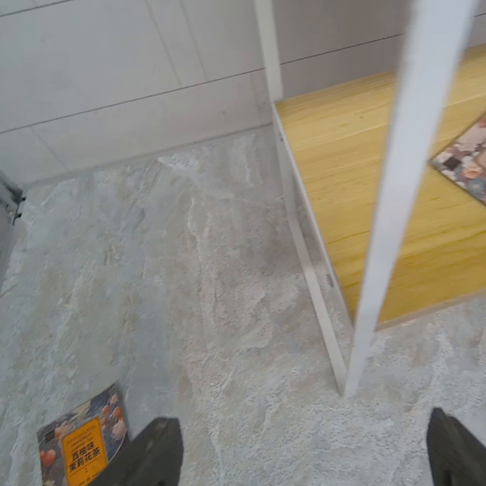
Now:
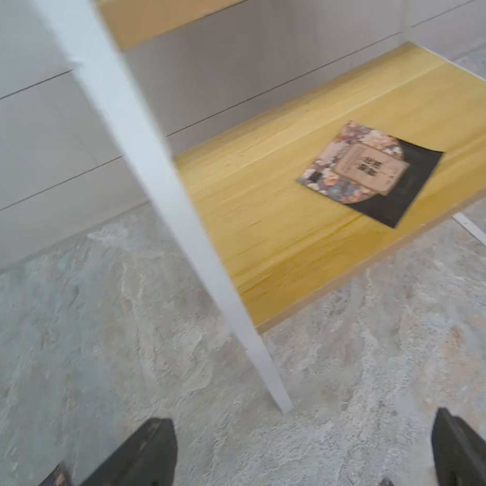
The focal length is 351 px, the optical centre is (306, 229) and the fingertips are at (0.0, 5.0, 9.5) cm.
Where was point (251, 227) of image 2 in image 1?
[370, 206]
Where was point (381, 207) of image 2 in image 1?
out of view
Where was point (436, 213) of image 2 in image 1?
out of view
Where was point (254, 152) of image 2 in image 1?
[377, 117]
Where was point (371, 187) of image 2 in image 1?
out of view
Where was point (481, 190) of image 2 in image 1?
out of view
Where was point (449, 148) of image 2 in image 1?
out of view
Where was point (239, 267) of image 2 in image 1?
[356, 250]
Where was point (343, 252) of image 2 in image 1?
[481, 263]
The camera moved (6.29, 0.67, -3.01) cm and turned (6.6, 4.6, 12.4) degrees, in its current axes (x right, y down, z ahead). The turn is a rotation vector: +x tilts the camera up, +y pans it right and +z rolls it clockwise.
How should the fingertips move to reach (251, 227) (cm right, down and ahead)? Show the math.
Same point in image 1: (370, 206)
Lens distortion: small
With the camera's turn undone = (370, 206) rotated by (-6.6, -4.6, -12.4) degrees = (339, 236)
Shift in x = 339 − 251 = 88 px
Pixels from centre = 339 − 306 = 33 px
Depth = (focal length × move right − pixels from centre × move ahead) / shift = (351 × 6.29 − 33 × (-3.01)) / 88 = (2207.79 − (-99.33)) / 88 = 2307.12 / 88 = 26.2 cm
Right of the camera = (x − centre x) × depth / focal length = (251 − 306) × 26.2 / 351 = -4.1 cm
Down from the camera = (y − centre y) × depth / focal length = (227 − 229) × 26.2 / 351 = -0.1 cm
From the fingertips = (right, down, depth) − fingertips = (-4.1, -0.1, 26.2) − (0.0, 5.0, 9.5) = (-4.1, -5.1, 16.7) cm
Would the fingertips close on that exact spot? no
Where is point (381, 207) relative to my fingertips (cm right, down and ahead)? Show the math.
Same point in image 1: out of view, so can't triangulate
Depth ≈ 24.5 cm
Right of the camera = (x − centre x) × depth / focal length = (381 − 306) × 24.5 / 351 = 5.2 cm
Down from the camera = (y − centre y) × depth / focal length = (207 − 229) × 24.5 / 351 = -1.5 cm
From the fingertips = (right, down, depth) − fingertips = (5.2, -1.5, 24.5) − (0.0, 5.0, 9.5) = (5.2, -6.5, 15.0) cm
Would the fingertips close on that exact spot? no
